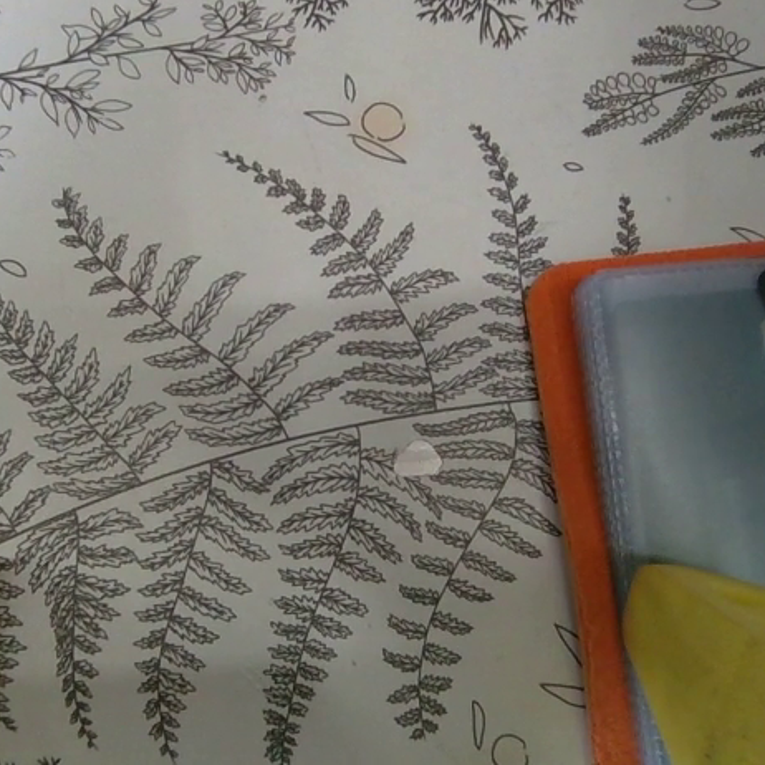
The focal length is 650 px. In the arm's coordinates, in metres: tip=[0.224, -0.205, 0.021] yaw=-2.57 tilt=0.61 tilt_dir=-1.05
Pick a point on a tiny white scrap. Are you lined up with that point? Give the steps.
Tiny white scrap: at (419, 457)
Going straight down, the gripper lands at: (302, 593)
Offset right in the picture ~ 0.019 m
Offset up in the picture ~ 0.021 m
Picture right, in the arm's axes = (cos(yaw), sin(yaw)) = (cos(-2.57), sin(-2.57)) = (-0.841, -0.541)
Picture up, in the arm's axes = (-sin(yaw), cos(yaw)) = (0.541, -0.841)
Move = offset right * picture right + offset up * picture up = 0.019 * (-0.841, -0.541) + 0.021 * (0.541, -0.841) = (-0.005, -0.028) m
New position = tip + move = (0.224, -0.205) + (-0.005, -0.028) = (0.219, -0.233) m
Length of the move = sqrt((-0.005)**2 + (-0.028)**2) = 0.028 m
Lined up (within 0.02 m)? 0.028 >= 0.02, so no
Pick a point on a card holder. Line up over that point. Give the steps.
Card holder: at (684, 451)
Going straight down, the gripper lands at: (302, 593)
Offset right in the picture ~ 0.058 m
Offset up in the picture ~ 0.021 m
Picture right, in the arm's axes = (cos(yaw), sin(yaw)) = (cos(-2.57), sin(-2.57)) = (-0.841, -0.541)
Picture up, in the arm's axes = (-sin(yaw), cos(yaw)) = (0.541, -0.841)
Move = offset right * picture right + offset up * picture up = 0.058 * (-0.841, -0.541) + 0.021 * (0.541, -0.841) = (-0.037, -0.049) m
New position = tip + move = (0.224, -0.205) + (-0.037, -0.049) = (0.187, -0.254) m
Length of the move = sqrt((-0.037)**2 + (-0.049)**2) = 0.061 m
Lined up before the move (within 0.02 m)? 0.061 >= 0.02, so no
